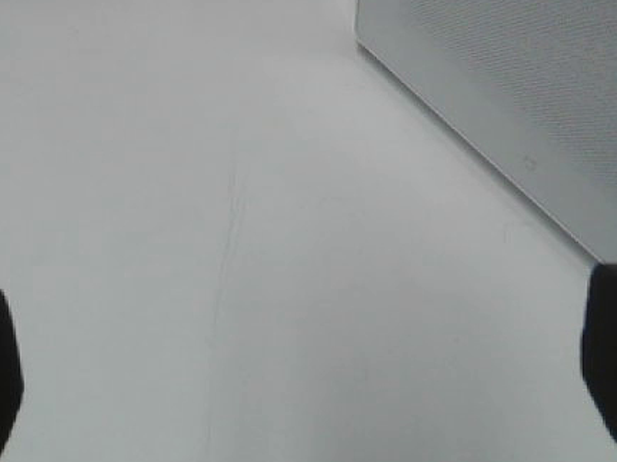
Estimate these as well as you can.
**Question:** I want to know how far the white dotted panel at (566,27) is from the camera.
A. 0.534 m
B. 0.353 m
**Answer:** B

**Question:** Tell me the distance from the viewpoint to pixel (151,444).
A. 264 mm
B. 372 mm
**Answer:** B

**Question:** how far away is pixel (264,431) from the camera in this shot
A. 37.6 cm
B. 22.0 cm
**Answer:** A

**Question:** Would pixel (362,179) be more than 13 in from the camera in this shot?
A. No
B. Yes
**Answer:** B

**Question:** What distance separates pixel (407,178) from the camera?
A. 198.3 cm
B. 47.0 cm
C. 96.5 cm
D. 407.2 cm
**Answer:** B

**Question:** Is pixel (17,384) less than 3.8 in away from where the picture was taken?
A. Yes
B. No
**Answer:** B

